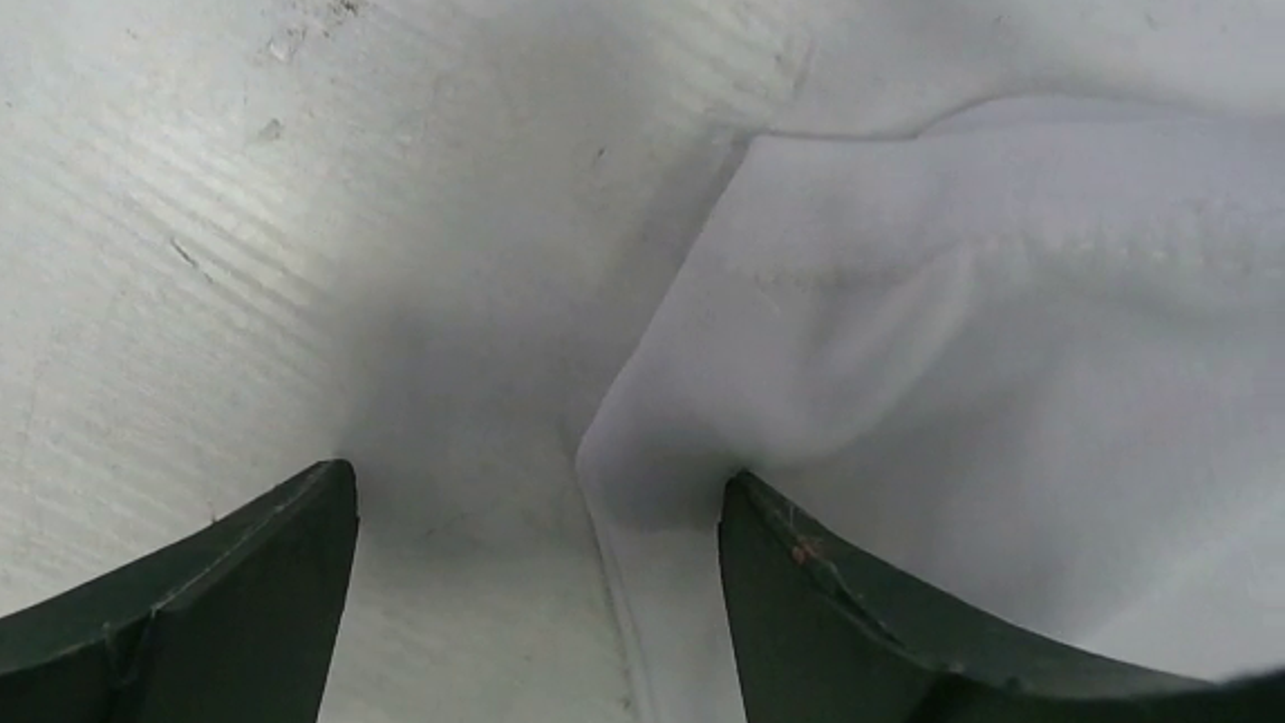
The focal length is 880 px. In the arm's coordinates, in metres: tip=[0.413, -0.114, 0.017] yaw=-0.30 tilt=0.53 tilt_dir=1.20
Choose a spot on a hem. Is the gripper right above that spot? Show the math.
Hem: at (995, 198)
Spot straight below the gripper: (534, 480)
Gap right in the image ≈ 0.071 m
Gap up in the image ≈ 0.049 m
Image right, in the arm's axes = (cos(yaw), sin(yaw)) = (cos(-0.30), sin(-0.30)) = (0.955, -0.296)
Image up, in the arm's axes = (-sin(yaw), cos(yaw)) = (0.296, 0.955)
Move = gap right × image right + gap up × image up = 0.071 × (0.955, -0.296) + 0.049 × (0.296, 0.955) = (0.082, 0.026) m
New position = tip + move = (0.413, -0.114) + (0.082, 0.026) = (0.495, -0.088) m
Length of the move = √(0.082² + 0.026²) = 0.086 m
Lined up (within 0.02 m)? 0.086 ≥ 0.02, so no
